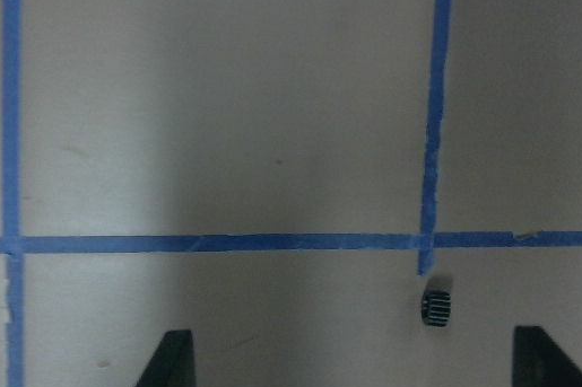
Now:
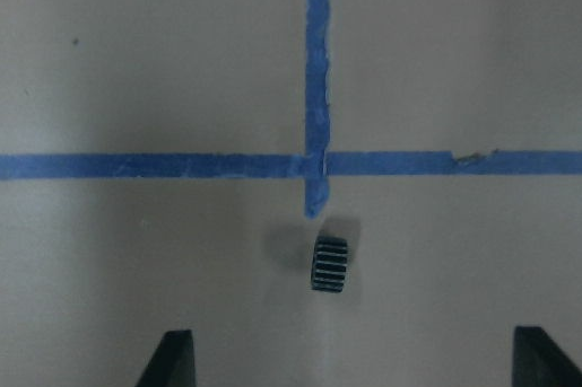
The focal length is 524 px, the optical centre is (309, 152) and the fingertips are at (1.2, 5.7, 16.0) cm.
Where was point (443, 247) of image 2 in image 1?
[506, 296]
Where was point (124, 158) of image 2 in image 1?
[303, 236]
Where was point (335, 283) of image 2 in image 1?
[442, 320]
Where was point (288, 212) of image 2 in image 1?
[406, 272]
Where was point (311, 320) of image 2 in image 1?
[420, 346]
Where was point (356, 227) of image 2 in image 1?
[450, 282]
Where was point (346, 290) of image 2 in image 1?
[443, 325]
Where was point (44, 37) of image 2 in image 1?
[259, 159]
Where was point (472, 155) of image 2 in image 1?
[525, 234]
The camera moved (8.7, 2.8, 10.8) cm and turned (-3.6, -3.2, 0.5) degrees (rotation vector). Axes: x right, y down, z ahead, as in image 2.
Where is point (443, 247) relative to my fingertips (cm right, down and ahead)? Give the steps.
In image 1: (506, 296)
Lens distortion: small
Without the rotation = (506, 296) rotated by (3.6, 3.2, -0.5) degrees = (538, 262)
Shift in x = 538 - 443 = 95 px
Pixels from centre = 538 - 309 = 229 px
Depth = (focal length * move right - pixels from centre * move ahead) / shift = (524 * 8.7 - 229 * 10.8) / 95 = (4558.8 - 2473.2) / 95 = 2085.6 / 95 = 22.0 cm
Right of the camera = (x - centre x) * depth / focal length = (443 - 309) * 22.0 / 524 = 5.6 cm
Down from the camera = (y - centre y) * depth / focal length = (247 - 152) * 22.0 / 524 = 4.0 cm
Offset = (right, down, depth) - fingertips = (5.6, 4.0, 22.0) - (1.2, 5.7, 16.0) = (4.4, -1.7, 6.0) cm
Between the fingers? no
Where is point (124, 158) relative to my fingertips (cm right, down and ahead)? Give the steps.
In image 1: (303, 236)
Lens distortion: small
Without the rotation = (303, 236) rotated by (3.6, 3.2, -0.5) degrees = (333, 203)
Shift in x = 333 - 124 = 209 px
Pixels from centre = 333 - 309 = 24 px
Depth = (focal length * move right - pixels from centre * move ahead) / shift = (524 * 8.7 - 24 * 10.8) / 209 = (4558.8 - 259.2) / 209 = 4299.6 / 209 = 20.6 cm
Right of the camera = (x - centre x) * depth / focal length = (124 - 309) * 20.6 / 524 = -7.3 cm
Down from the camera = (y - centre y) * depth / focal length = (158 - 152) * 20.6 / 524 = 0.2 cm
Offset = (right, down, depth) - fingertips = (-7.3, 0.2, 20.6) - (1.2, 5.7, 16.0) = (-8.5, -5.5, 4.6) cm
Between the fingers? no
